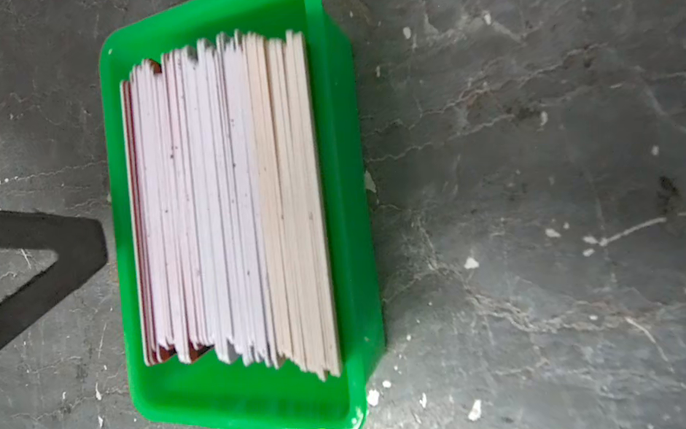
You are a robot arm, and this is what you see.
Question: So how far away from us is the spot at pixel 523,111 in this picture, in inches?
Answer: Looks like 6.0 inches.

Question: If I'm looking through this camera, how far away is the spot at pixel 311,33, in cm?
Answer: It's about 14.1 centimetres away.

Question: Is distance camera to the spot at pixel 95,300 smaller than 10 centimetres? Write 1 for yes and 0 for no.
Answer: 0

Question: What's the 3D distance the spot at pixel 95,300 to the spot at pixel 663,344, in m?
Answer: It's about 0.243 metres.

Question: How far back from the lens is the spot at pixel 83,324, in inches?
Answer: 10.1 inches.

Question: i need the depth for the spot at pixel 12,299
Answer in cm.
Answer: Close to 15.7 centimetres.

